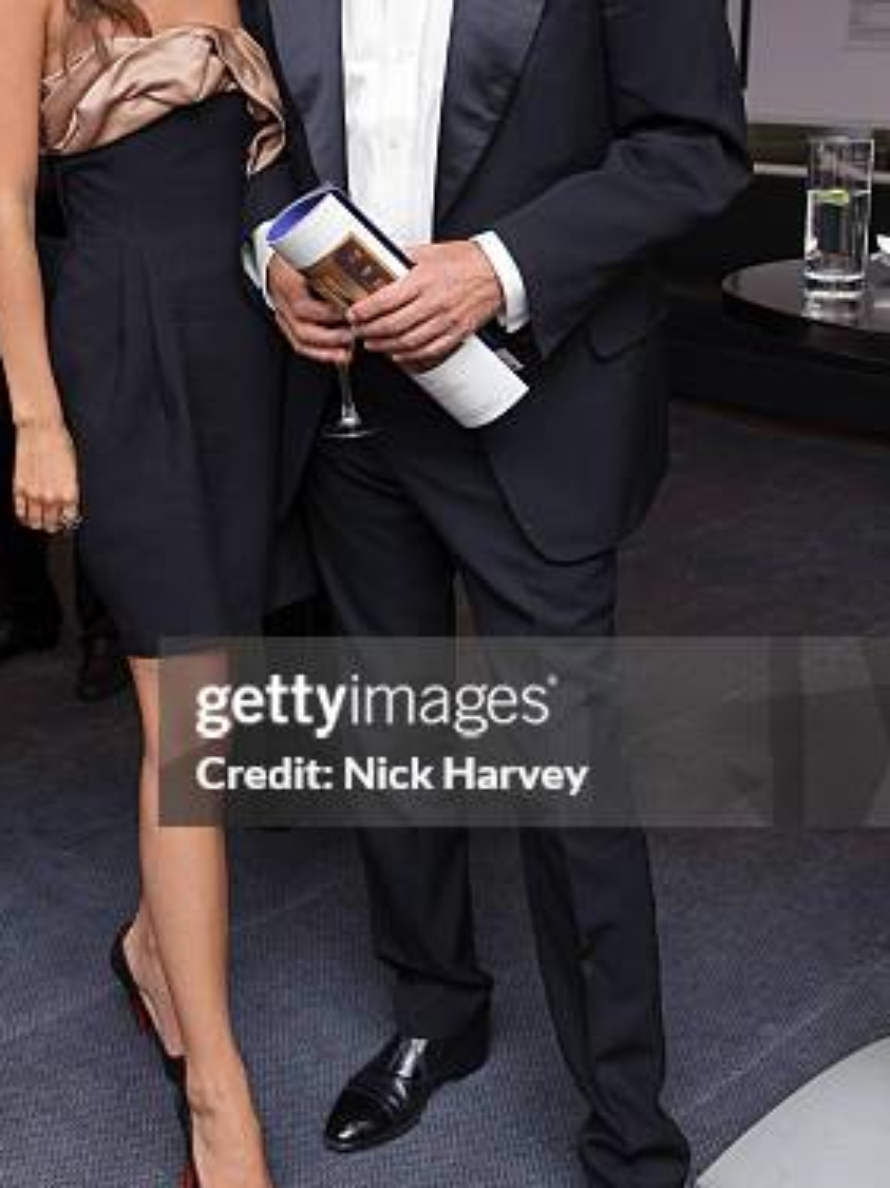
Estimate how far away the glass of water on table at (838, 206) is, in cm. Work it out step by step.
Opposite edges: (842, 131), (832, 300)
Real span ≈ 22.1 cm
Apparent span = √((842 - 832)² + (300 - 131)²) = 169 px
Focal length ≈ 1730 px
Depth = focal length · real span / apparent span = 1730 · 22.1 / 169 = 226.2 cm
